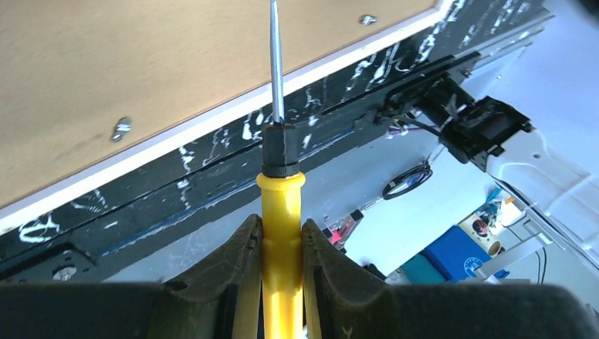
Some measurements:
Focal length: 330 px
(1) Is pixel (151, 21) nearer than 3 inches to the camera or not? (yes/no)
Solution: No
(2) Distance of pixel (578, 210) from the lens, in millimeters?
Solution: Around 380 millimeters
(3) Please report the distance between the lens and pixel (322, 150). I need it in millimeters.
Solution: Around 475 millimeters
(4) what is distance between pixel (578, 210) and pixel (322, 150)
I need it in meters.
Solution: Around 0.305 meters
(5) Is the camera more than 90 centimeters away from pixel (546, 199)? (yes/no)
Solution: No
